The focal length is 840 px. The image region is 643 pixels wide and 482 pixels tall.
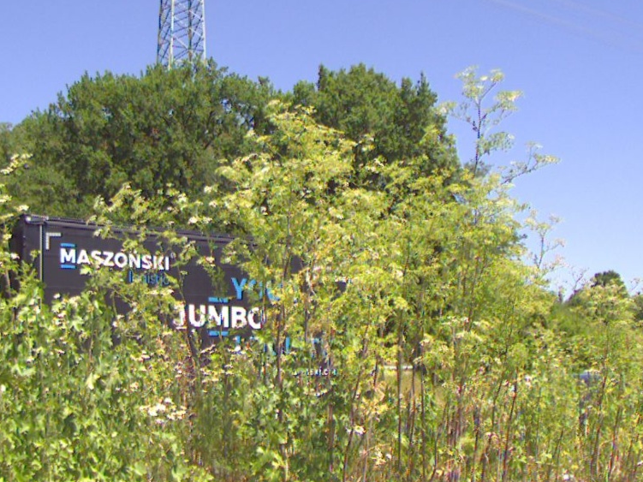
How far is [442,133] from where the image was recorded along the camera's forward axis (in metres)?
3.67

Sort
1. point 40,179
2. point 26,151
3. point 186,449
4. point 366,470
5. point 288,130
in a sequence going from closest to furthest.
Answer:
point 26,151, point 288,130, point 186,449, point 366,470, point 40,179

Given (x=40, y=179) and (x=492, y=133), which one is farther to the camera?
(x=40, y=179)

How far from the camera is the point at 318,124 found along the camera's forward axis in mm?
2874

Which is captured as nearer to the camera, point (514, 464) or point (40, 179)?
point (514, 464)

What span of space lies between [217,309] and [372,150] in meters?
1.24

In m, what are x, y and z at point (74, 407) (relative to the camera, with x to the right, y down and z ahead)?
(-0.67, 0.43, 2.20)

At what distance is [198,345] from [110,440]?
2.06 feet

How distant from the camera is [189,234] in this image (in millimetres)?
3089

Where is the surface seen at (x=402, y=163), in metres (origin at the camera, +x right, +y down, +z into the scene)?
(0.30, -0.28, 3.50)

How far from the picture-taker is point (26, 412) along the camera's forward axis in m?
2.08

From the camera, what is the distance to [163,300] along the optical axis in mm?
3511

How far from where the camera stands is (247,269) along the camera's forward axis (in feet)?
10.1

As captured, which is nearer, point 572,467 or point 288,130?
point 288,130

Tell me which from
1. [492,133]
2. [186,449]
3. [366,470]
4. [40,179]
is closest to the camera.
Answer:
[186,449]

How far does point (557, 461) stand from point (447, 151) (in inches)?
63.0

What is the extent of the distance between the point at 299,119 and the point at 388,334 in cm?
93

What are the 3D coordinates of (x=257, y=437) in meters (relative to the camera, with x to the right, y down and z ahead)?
(-0.21, 0.62, 2.72)

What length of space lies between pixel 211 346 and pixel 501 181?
3.82 feet

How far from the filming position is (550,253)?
367cm

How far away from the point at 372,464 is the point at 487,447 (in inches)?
25.2

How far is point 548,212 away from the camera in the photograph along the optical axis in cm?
357

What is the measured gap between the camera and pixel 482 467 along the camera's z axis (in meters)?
3.94
